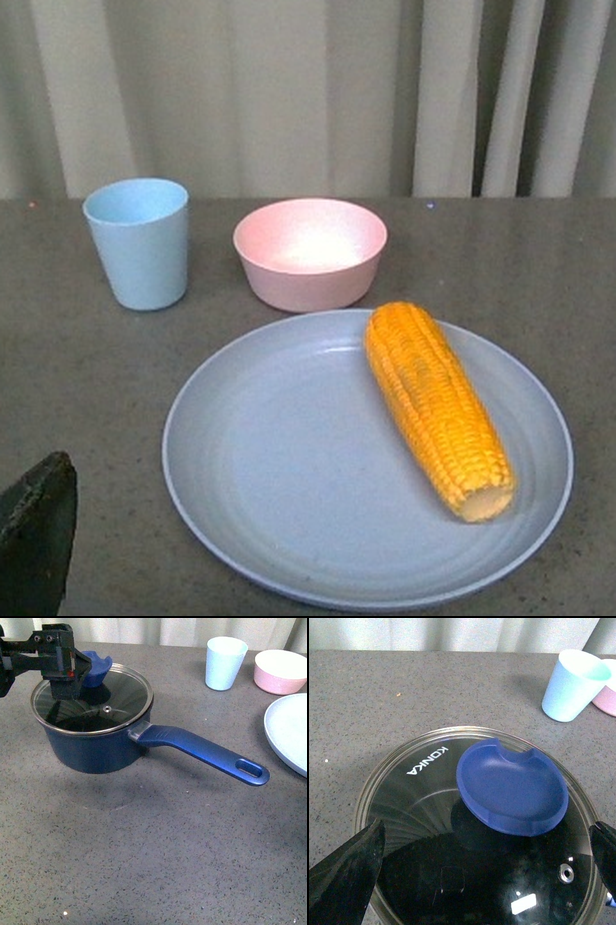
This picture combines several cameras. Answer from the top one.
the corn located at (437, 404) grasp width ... 5 cm
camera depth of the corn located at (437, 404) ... 39 cm
